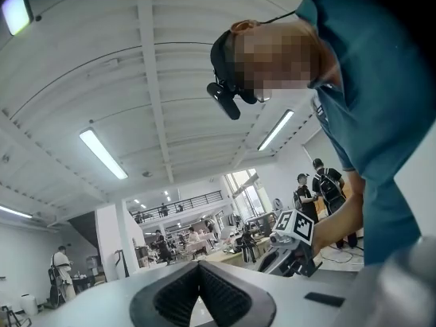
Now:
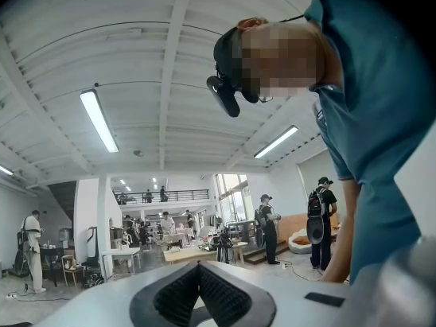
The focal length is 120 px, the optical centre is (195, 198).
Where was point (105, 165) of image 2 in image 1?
[118, 191]
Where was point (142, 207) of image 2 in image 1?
[160, 221]
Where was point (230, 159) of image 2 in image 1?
[235, 157]
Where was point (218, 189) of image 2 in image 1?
[230, 188]
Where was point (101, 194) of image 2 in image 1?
[120, 218]
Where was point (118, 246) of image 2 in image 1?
[145, 264]
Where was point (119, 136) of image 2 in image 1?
[125, 162]
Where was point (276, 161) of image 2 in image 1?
[280, 147]
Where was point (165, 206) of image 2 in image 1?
[182, 215]
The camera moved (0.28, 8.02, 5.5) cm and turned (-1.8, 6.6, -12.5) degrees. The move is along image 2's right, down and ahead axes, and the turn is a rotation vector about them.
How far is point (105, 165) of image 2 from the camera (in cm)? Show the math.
In image 1: (118, 191)
Lens distortion: too large to triangulate
Estimated depth ~ 272.1 cm
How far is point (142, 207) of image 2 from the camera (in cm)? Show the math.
In image 1: (160, 221)
Lens distortion: small
Without the rotation = (160, 221) rotated by (1.8, -6.6, 12.5) degrees = (141, 208)
Shift in x = 141 - 142 = -1 px, too small to triangulate
Estimated depth ~ 451.9 cm
